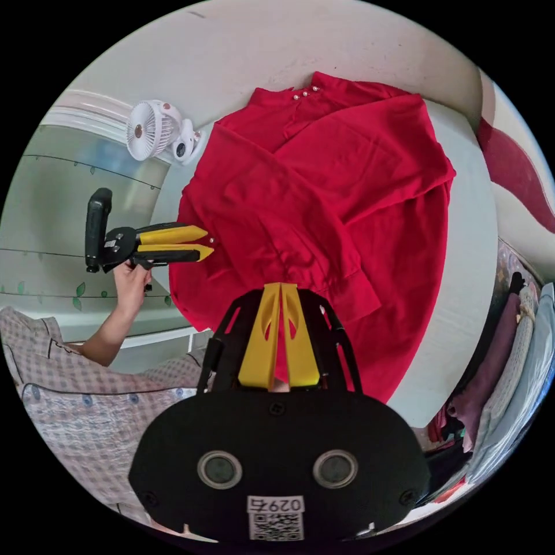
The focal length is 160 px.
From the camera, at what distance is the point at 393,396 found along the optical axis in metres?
0.157

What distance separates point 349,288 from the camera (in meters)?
0.184

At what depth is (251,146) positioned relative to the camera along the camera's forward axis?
0.842 feet

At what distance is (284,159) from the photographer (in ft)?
0.744

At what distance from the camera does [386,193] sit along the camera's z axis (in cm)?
15.7

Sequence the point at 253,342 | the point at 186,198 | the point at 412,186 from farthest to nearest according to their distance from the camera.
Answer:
the point at 186,198, the point at 412,186, the point at 253,342

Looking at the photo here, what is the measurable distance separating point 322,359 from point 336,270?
14.1cm

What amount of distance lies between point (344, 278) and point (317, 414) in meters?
0.165

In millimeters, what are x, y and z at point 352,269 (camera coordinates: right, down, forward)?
(86, -15, 180)

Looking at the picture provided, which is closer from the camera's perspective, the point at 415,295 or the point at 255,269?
the point at 415,295

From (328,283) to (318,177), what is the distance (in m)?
0.152

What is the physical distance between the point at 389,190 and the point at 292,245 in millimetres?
149

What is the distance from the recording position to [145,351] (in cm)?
70.8

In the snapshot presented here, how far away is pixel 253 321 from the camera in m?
0.087

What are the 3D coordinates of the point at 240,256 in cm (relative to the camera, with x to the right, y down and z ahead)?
(-6.0, -3.8, 24.9)

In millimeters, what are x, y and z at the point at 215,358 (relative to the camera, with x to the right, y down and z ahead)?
(-30, 36, 69)

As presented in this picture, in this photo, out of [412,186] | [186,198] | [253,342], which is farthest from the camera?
[186,198]

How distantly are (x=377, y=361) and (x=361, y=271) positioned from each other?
0.378 ft

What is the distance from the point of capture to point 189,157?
1.237 ft

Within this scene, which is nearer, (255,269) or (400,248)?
(400,248)

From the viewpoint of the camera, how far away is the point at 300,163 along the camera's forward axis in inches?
8.50

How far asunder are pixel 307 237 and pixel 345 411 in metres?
0.195
